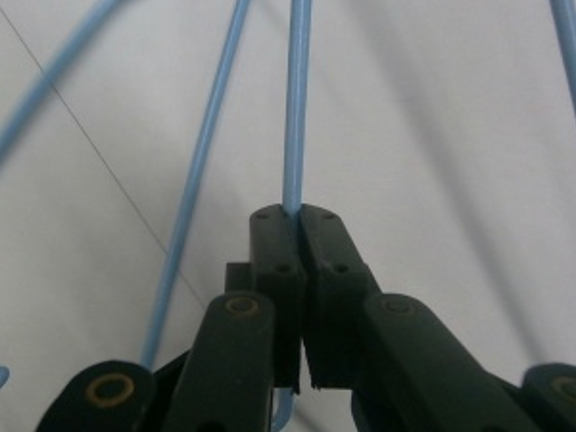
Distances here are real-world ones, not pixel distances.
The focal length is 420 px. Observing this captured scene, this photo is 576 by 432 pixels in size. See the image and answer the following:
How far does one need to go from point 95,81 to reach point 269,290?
13.0 centimetres

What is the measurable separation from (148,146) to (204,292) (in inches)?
2.45

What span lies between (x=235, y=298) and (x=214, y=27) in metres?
0.128

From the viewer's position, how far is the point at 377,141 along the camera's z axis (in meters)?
0.165

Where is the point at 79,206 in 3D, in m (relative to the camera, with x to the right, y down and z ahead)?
(-0.084, -0.004, 0.162)

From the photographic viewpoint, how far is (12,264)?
16.2 cm

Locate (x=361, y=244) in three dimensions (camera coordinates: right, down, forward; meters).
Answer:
(0.028, 0.011, 0.166)

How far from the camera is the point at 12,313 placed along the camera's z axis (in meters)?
0.162

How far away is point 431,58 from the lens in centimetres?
16.5

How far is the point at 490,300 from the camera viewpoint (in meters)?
0.168

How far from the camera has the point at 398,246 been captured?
166 millimetres

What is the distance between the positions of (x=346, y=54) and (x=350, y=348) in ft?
0.401

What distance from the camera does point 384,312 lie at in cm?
7.1

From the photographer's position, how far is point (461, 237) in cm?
16.7

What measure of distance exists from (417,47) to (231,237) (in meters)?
0.103

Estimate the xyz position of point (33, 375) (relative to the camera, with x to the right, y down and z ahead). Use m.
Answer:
(-0.105, 0.066, 0.163)

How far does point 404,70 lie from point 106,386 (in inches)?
6.00

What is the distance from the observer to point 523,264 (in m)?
0.168
